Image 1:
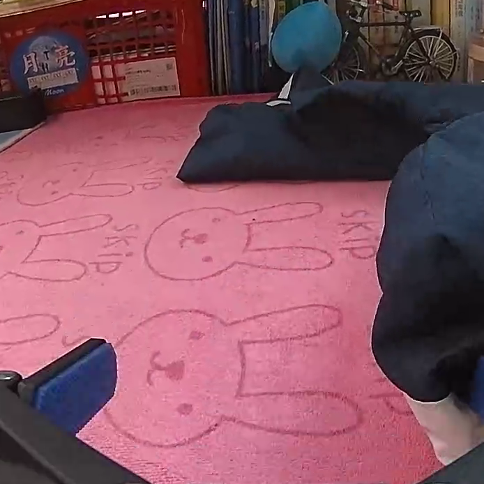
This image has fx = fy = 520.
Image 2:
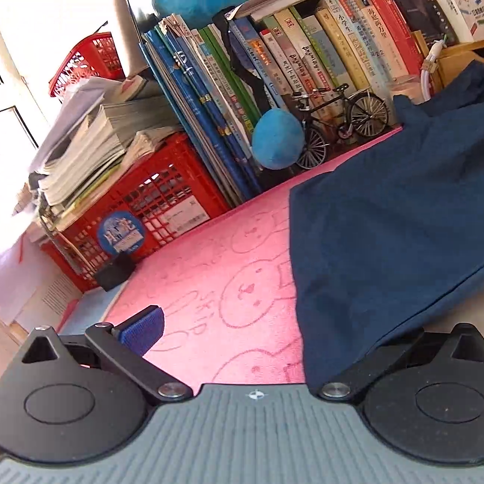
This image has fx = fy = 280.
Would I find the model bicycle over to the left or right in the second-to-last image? right
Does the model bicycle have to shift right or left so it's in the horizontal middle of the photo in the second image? left
